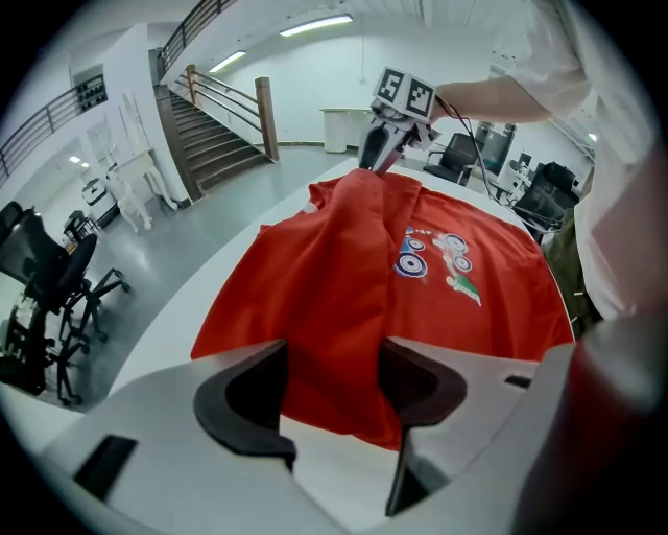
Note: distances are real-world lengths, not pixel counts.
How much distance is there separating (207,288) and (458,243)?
344 mm

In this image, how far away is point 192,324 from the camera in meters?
0.127

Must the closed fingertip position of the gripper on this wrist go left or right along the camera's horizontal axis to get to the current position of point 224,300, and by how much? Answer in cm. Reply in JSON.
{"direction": "left", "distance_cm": 10.1}

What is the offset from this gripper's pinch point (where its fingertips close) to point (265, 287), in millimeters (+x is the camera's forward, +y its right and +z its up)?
(12, -62, 35)

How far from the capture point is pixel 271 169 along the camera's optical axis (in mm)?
1916

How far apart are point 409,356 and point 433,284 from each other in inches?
4.80

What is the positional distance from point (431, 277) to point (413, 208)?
0.492 feet

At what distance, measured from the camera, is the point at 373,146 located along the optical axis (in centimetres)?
27.2

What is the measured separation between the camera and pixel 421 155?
2.224 meters

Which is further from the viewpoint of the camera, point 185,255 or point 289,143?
point 289,143

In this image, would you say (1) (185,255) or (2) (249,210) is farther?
(2) (249,210)

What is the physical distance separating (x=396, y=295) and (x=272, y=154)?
9.184ft

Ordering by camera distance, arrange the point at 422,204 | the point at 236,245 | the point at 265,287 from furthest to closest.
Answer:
the point at 422,204, the point at 236,245, the point at 265,287

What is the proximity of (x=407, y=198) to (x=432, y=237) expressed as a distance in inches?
3.99

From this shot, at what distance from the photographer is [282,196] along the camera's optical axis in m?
1.394

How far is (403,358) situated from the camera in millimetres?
64

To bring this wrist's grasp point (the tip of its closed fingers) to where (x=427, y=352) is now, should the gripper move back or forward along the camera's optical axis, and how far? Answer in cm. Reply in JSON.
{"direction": "back", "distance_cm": 5.0}

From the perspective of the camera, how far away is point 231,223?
113.4 centimetres

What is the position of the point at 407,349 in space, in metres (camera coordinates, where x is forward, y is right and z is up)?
(0.068, 0.037, -0.041)

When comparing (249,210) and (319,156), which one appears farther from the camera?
(319,156)

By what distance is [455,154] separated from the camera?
155.7 centimetres

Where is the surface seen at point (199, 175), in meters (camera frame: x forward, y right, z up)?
(1.516, -1.712, 1.165)

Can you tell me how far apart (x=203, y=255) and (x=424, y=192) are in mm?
1254

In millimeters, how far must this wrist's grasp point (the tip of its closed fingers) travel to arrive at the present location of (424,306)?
88

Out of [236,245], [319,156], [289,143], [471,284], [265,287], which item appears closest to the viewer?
[265,287]

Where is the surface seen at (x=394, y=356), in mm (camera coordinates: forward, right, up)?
(71, 31, -47)

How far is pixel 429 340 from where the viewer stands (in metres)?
0.117
